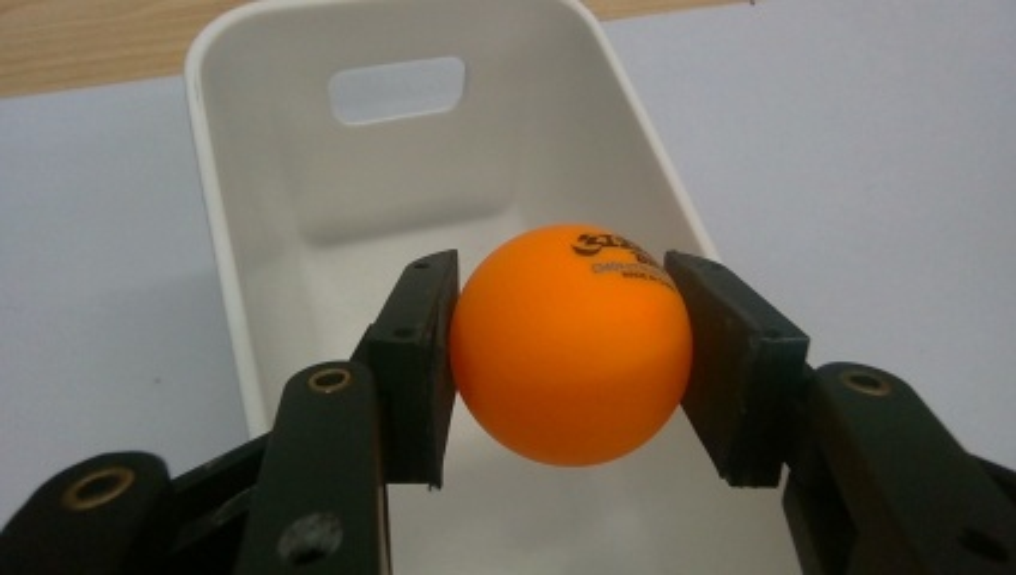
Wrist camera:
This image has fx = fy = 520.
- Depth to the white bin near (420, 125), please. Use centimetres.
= 17.4
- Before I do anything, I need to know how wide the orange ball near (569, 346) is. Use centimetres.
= 4.0
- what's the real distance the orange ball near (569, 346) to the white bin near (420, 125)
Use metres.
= 0.120
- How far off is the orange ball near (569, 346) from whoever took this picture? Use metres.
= 0.080
